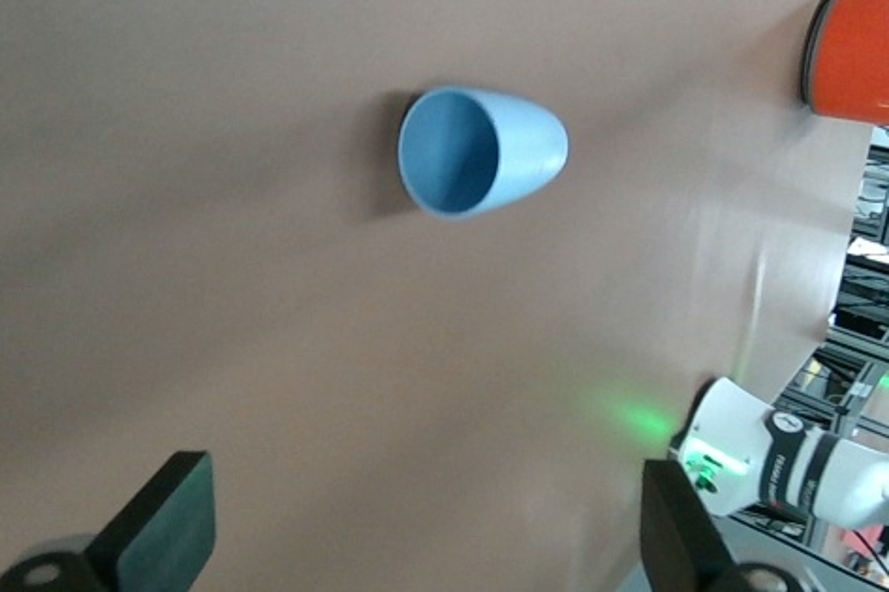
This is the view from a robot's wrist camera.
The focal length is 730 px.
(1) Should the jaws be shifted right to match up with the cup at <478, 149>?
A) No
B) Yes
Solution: B)
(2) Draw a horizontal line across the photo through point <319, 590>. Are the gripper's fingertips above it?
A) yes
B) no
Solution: A)
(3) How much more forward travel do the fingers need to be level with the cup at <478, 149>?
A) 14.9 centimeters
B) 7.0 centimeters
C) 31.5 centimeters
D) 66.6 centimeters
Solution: C)
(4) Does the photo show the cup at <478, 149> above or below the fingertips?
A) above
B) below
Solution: A)
